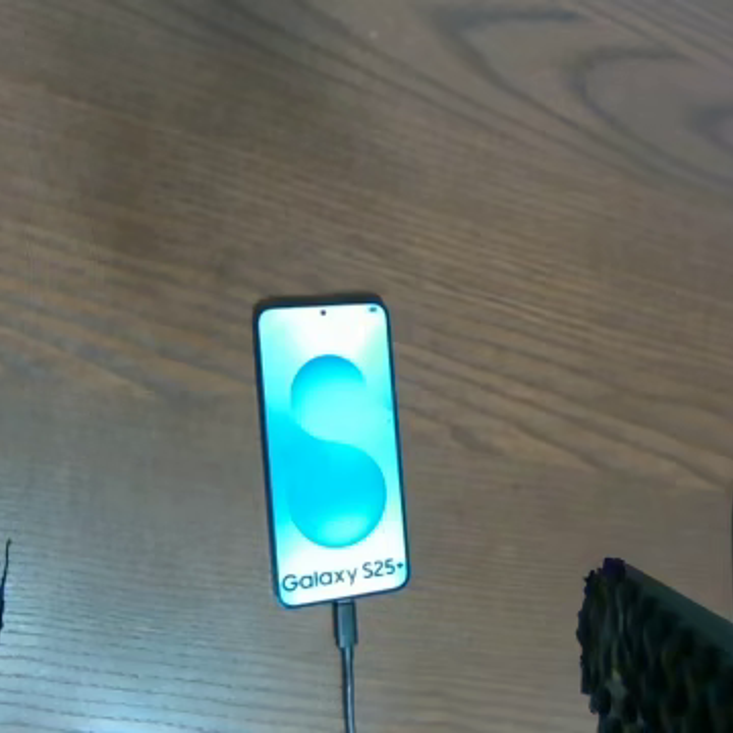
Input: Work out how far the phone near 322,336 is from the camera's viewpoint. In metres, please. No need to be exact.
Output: 0.36 metres
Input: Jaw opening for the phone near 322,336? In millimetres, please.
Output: 76 millimetres
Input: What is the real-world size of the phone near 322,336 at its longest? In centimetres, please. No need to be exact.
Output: 16 centimetres
